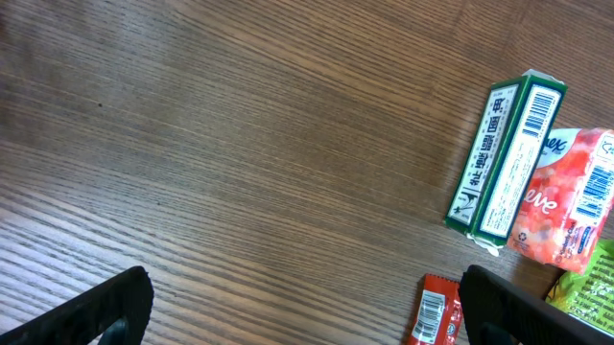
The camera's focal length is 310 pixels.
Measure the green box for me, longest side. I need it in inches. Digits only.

3.8

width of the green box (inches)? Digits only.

1.4

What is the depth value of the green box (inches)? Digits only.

6.5

